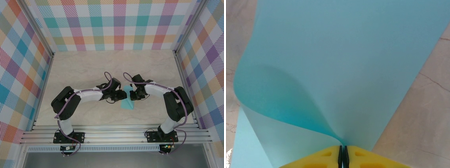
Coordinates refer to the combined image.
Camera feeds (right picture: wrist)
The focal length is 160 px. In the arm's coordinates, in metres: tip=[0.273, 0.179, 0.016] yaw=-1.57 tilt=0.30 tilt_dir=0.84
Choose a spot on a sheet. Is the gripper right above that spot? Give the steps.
Sheet: at (355, 58)
Spot straight below the gripper: (345, 146)
Gap right in the picture ~ 0.006 m
Gap up in the picture ~ 0.055 m
Picture right, in the arm's axes = (cos(yaw), sin(yaw)) = (cos(-1.57), sin(-1.57)) = (0.001, -1.000)
Picture up, in the arm's axes = (-sin(yaw), cos(yaw)) = (1.000, 0.001)
Move = gap right * picture right + gap up * picture up = 0.006 * (0.001, -1.000) + 0.055 * (1.000, 0.001) = (0.055, -0.006) m
New position = tip + move = (0.273, 0.179) + (0.055, -0.006) = (0.328, 0.173) m
Distance to move = sqrt(0.055**2 + (-0.006)**2) = 0.055 m
Lined up (within 0.02 m)? 0.055 >= 0.02, so no
